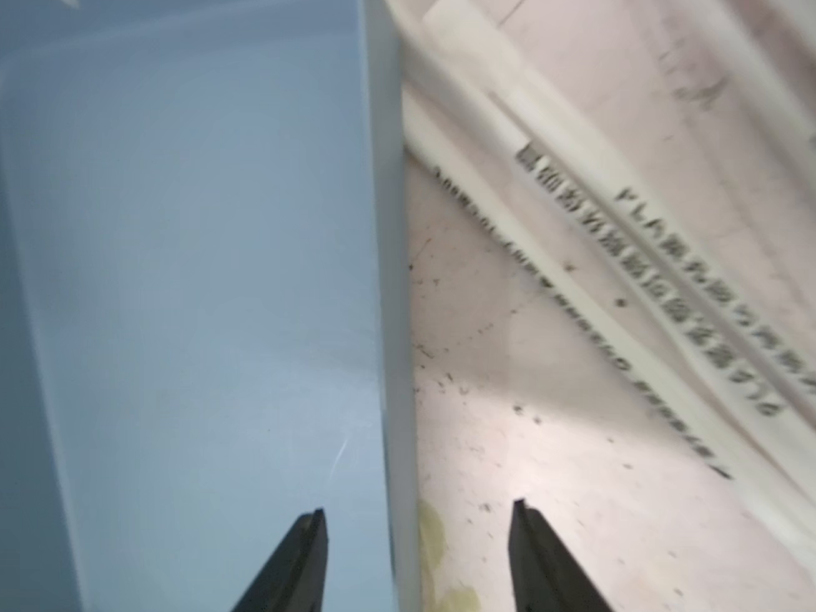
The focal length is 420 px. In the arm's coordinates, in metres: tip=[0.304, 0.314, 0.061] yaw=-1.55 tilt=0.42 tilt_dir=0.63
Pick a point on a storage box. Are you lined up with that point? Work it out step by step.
Storage box: pixel (183, 253)
Going straight down, the gripper lands at: (449, 448)
Error right in the picture ~ -0.093 m
Error up in the picture ~ 0.059 m
Picture right, in the arm's axes = (cos(yaw), sin(yaw)) = (cos(-1.55), sin(-1.55)) = (0.021, -1.000)
Picture up, in the arm's axes = (-sin(yaw), cos(yaw)) = (1.000, 0.021)
Move = error right * picture right + error up * picture up = -0.093 * (0.021, -1.000) + 0.059 * (1.000, 0.021) = (0.057, 0.094) m
Goal = tip + move = (0.304, 0.314) + (0.057, 0.094) = (0.361, 0.408) m
Length of the move = sqrt(0.057**2 + 0.094**2) = 0.110 m
Lined up (within 0.02 m)? 0.110 >= 0.02, so no
